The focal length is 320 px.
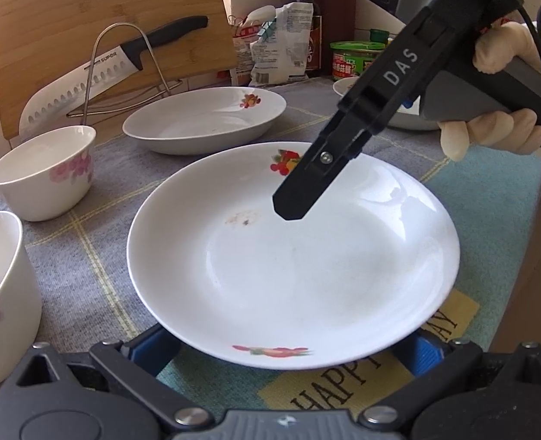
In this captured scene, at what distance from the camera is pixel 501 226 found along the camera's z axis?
208mm

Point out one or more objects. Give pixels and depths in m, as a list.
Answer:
- white plate (290, 265): 0.176 m
- wooden cutting board (108, 32): 0.339 m
- knife (81, 78): 0.331 m

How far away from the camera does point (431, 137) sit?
345 millimetres

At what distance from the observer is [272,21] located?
0.473 metres

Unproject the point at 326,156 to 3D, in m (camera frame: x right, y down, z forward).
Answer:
(0.024, -0.028, 0.136)

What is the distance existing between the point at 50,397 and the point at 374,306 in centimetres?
14.0

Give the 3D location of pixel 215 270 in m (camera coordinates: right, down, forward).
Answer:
(-0.031, 0.028, 0.175)

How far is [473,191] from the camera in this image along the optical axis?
0.250 meters

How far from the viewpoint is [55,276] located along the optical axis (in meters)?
0.182

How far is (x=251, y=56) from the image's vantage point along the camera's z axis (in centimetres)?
51.9

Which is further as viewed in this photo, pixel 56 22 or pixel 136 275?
pixel 56 22

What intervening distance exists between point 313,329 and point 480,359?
80 millimetres

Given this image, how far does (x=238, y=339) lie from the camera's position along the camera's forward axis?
133 millimetres

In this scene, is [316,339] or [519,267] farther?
[519,267]

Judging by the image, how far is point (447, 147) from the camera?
0.544 feet

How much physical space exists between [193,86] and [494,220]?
527 millimetres

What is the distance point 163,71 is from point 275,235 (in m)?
0.331
